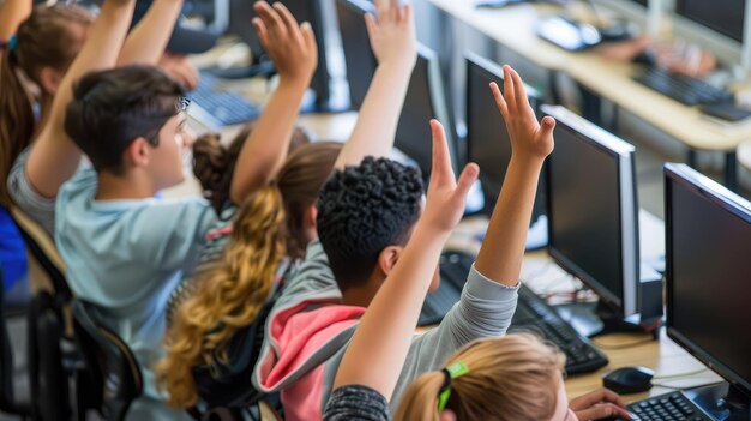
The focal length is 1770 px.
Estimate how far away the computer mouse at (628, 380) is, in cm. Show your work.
Endpoints: (602, 379), (652, 379)
Physical span: about 10.1 cm
Apparent span = 652 - 602 = 50 px
Depth = focal length * physical span / apparent span = 1770 * 10.1 / 50 = 357.5 cm
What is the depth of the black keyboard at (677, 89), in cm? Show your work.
Endpoints: (637, 75), (726, 102)
Physical span: about 30.1 cm
Apparent span = sqrt((726 - 637)^2 + (102 - 75)^2) = 93 px
Depth = focal length * physical span / apparent span = 1770 * 30.1 / 93 = 572.9 cm
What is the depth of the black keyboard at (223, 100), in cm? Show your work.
Endpoints: (200, 74), (259, 113)
Physical span: about 24.5 cm
Apparent span = sqrt((259 - 200)^2 + (113 - 74)^2) = 71 px
Depth = focal length * physical span / apparent span = 1770 * 24.5 / 71 = 610.8 cm
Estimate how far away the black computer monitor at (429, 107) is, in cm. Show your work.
Endpoints: (428, 47), (456, 173)
Physical span: about 35.5 cm
Apparent span = sqrt((456 - 428)^2 + (173 - 47)^2) = 129 px
Depth = focal length * physical span / apparent span = 1770 * 35.5 / 129 = 487.1 cm
